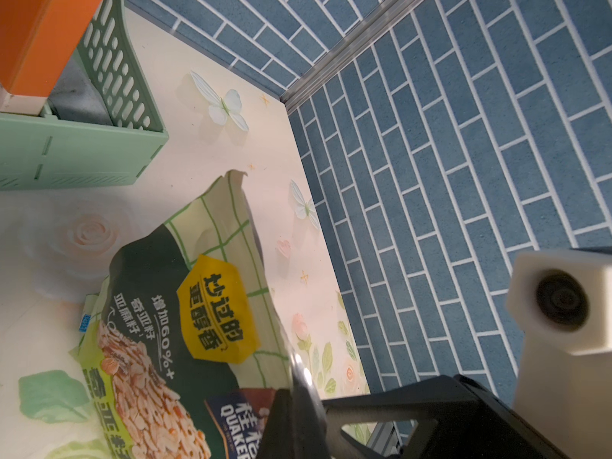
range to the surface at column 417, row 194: 0.531 m
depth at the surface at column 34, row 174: 0.192 m
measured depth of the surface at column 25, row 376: 0.169 m
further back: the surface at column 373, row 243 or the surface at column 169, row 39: the surface at column 373, row 243
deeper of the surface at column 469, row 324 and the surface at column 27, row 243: the surface at column 469, row 324
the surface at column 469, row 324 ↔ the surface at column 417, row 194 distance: 0.250 m
